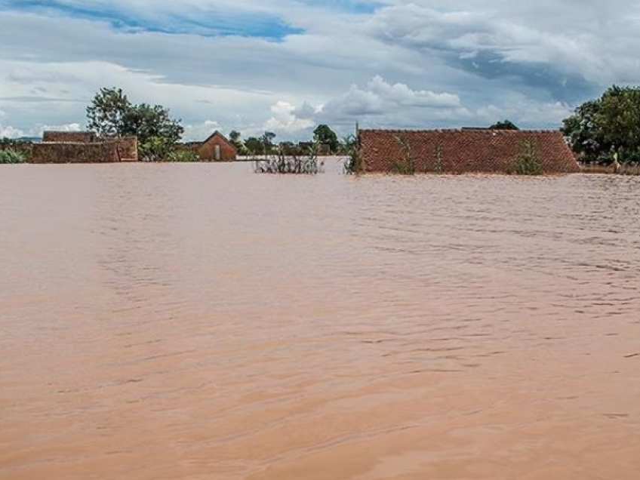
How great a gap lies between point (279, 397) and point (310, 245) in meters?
4.95

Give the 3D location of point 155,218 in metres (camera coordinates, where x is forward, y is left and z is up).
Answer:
(11.09, 2.38, 0.31)

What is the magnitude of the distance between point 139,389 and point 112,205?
434 inches

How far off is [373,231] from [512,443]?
6.99m

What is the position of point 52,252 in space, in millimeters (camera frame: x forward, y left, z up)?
(7266, 2537, -118)

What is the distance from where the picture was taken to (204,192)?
61.4 ft

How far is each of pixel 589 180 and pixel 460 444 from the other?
79.5 feet

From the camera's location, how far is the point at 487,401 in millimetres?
2971

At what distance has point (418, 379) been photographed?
3.27m

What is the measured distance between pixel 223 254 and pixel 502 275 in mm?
2606

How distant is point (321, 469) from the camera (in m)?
2.35

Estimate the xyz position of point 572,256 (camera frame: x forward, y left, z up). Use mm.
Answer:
(7219, -2379, -153)

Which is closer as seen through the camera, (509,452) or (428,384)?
(509,452)

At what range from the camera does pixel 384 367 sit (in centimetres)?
344

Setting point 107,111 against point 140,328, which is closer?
point 140,328

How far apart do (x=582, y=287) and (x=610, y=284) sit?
1.06 ft

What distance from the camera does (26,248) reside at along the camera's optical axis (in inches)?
296

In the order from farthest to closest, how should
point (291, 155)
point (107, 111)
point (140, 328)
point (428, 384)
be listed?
point (107, 111) → point (291, 155) → point (140, 328) → point (428, 384)

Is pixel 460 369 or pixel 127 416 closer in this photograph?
pixel 127 416

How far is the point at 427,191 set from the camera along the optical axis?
18516 mm

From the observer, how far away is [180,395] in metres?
3.05

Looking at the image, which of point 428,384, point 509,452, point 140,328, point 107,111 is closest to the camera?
point 509,452

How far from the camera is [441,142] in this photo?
31.7 meters
